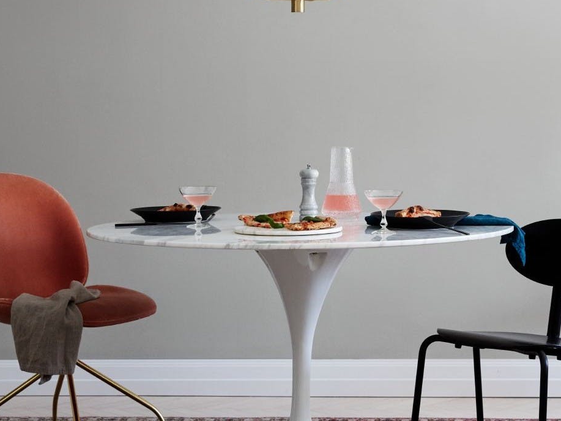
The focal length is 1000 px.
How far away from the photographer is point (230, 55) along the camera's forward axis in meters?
4.11

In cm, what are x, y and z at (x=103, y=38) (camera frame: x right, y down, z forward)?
(-72, -70, 414)

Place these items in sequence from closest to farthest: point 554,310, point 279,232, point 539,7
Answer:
1. point 279,232
2. point 554,310
3. point 539,7

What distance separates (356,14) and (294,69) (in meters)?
0.34

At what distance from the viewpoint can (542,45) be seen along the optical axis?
400 cm

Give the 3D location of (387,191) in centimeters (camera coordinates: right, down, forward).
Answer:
(28, -5, 258)

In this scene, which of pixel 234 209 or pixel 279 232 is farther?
pixel 234 209

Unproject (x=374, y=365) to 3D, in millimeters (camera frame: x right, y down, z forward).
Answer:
(383, 634, 4087)

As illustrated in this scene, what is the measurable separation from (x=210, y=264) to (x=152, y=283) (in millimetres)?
255

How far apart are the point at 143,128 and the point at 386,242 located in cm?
207

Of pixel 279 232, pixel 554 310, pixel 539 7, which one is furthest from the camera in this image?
pixel 539 7

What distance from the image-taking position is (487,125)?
4.03m

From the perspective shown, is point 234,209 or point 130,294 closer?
point 130,294

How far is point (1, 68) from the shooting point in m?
4.18

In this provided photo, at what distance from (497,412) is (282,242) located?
6.00 feet

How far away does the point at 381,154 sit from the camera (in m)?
4.06

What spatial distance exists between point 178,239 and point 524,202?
6.78 feet

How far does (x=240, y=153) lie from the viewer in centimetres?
411

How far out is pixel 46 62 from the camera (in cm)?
416

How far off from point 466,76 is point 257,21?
0.88 metres

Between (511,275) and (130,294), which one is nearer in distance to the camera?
(130,294)

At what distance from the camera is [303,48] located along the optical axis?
13.4 feet

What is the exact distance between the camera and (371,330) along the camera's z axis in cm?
411
